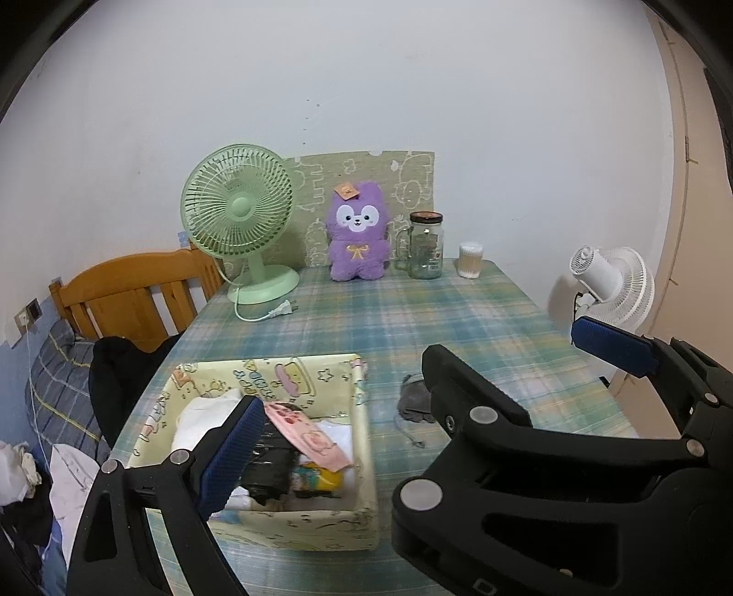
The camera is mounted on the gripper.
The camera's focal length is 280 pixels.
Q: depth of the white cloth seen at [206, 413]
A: 20.8 centimetres
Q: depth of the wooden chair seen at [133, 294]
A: 67.1 centimetres
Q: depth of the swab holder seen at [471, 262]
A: 59.6 centimetres
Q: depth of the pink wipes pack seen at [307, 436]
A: 22.2 centimetres
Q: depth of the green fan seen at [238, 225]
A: 43.5 centimetres
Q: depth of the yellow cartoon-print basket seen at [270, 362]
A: 25.2 centimetres
